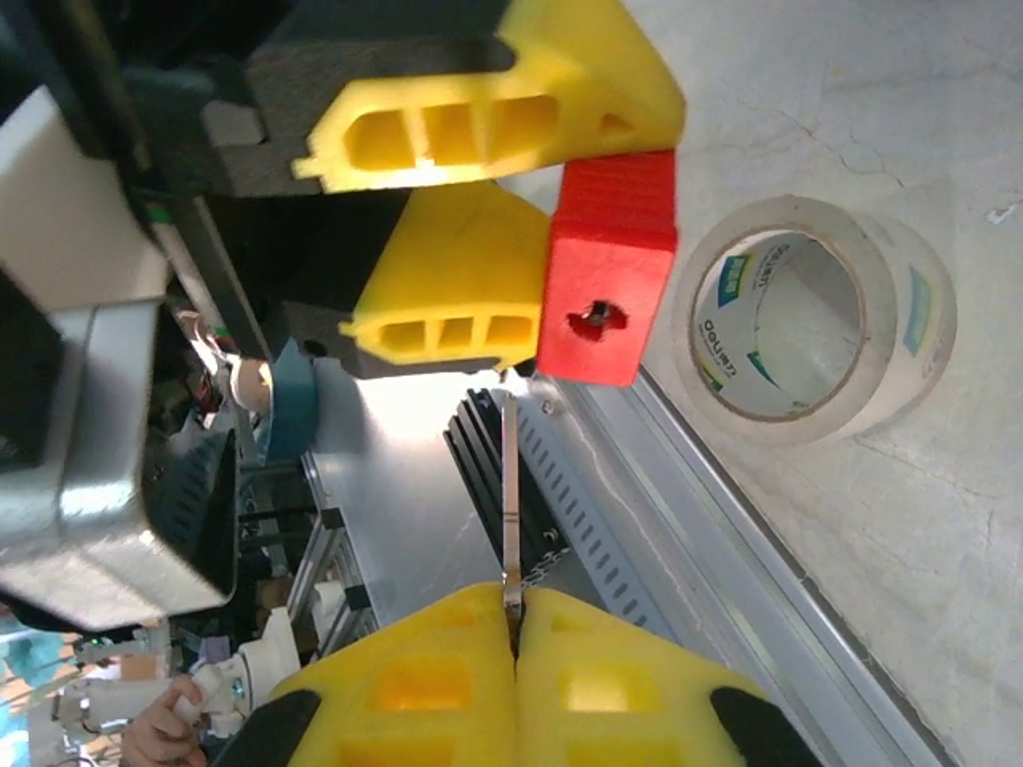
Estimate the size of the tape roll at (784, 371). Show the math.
True span ≈ 9.2 cm
Edges: (816, 200), (816, 440)
Span in pixels = 440 - 200 = 240 px
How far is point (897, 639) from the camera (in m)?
0.263
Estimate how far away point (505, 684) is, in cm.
6.5
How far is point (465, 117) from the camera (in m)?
0.103
